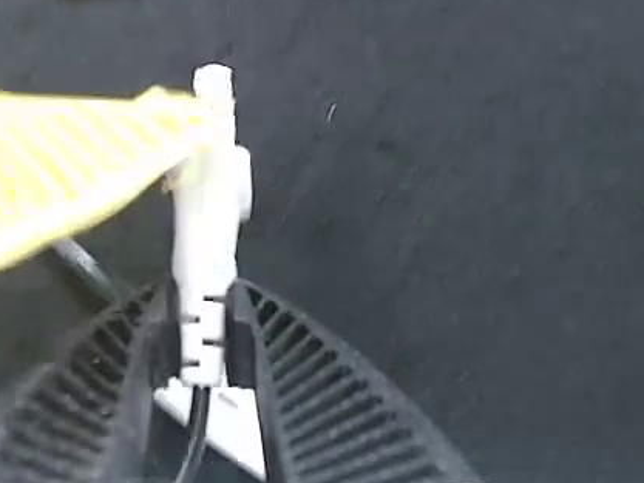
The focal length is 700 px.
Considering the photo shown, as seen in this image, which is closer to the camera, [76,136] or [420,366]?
[76,136]

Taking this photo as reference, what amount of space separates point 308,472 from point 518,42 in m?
0.185

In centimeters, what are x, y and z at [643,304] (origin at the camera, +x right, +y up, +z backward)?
(9.3, -1.8, -21.8)

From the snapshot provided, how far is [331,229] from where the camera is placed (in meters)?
0.201

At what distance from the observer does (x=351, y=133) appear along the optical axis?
0.689 ft

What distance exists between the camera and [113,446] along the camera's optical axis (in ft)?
0.279

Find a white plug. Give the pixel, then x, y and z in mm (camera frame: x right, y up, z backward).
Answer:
(207, 193), at (-18, 8, -109)

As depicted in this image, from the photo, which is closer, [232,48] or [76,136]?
[76,136]

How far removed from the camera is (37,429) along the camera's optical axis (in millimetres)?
85

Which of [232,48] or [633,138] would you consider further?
[633,138]

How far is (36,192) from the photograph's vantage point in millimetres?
83

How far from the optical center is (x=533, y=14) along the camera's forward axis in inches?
9.31

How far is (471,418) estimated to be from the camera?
7.73 inches

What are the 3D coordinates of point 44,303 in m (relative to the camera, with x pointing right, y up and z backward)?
(-0.072, -0.016, -0.177)

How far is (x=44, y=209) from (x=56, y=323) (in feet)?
0.343

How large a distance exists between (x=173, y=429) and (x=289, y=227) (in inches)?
2.45

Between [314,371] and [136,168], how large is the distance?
0.040 metres

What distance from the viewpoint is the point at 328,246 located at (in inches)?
7.84
